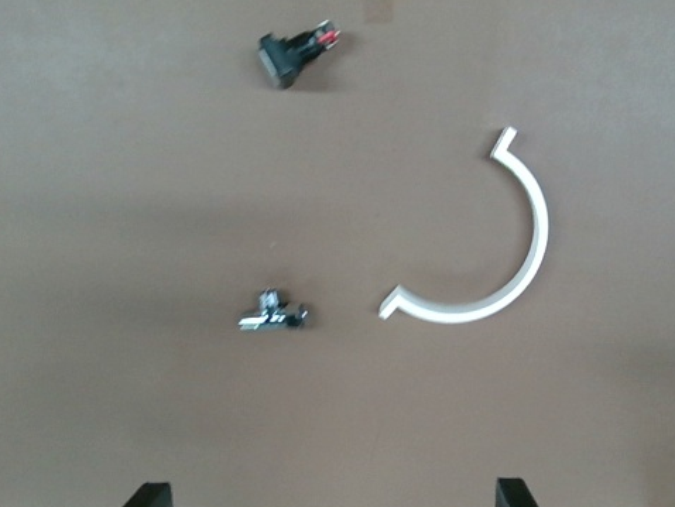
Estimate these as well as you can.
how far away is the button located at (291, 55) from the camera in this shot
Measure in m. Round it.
0.44 m from the camera.
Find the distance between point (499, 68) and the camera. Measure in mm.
About 453 mm.
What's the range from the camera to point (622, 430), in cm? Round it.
Somewhere near 50 cm.
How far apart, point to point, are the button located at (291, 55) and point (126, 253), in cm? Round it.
Close to 24 cm.
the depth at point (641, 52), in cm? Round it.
About 44 cm from the camera.
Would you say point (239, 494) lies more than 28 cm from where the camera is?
Yes
